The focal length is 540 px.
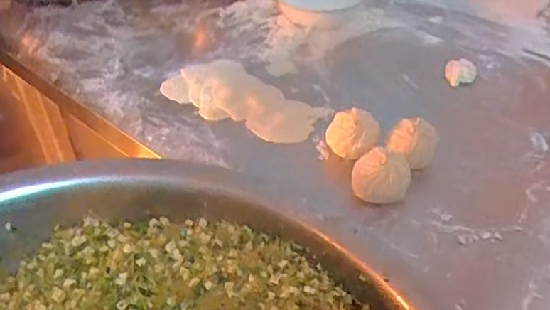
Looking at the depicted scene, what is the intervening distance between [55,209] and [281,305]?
314mm

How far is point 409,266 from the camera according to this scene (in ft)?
1.962

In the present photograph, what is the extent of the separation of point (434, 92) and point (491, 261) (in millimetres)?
357

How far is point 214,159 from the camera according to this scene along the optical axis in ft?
2.495

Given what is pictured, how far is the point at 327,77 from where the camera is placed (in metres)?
0.944

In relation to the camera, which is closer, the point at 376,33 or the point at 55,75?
the point at 55,75

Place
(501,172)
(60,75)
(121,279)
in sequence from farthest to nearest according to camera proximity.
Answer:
(60,75)
(501,172)
(121,279)

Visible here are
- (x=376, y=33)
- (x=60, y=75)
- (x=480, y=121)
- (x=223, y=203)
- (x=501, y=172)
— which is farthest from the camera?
(x=376, y=33)

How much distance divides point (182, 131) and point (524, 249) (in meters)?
0.487

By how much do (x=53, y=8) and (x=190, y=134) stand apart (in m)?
0.613

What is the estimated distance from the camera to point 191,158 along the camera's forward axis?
76.8 cm

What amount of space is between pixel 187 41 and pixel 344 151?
54.1 cm

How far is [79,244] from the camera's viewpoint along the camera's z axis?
64.8cm

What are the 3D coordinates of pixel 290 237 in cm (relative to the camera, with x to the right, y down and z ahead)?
(1.8, 9.6, 63.1)

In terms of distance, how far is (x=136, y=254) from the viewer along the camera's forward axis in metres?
0.609

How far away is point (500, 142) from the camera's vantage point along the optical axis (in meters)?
0.796

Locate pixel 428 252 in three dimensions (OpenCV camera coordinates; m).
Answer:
(0.177, 0.113, 0.625)

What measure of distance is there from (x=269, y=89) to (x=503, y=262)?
1.502 feet

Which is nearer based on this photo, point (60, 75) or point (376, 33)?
point (60, 75)

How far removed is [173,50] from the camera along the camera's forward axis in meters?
1.023

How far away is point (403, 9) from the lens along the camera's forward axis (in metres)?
1.195

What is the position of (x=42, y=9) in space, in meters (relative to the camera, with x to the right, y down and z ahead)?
(-0.514, -0.321, 1.195)

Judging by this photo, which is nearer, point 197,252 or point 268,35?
point 197,252
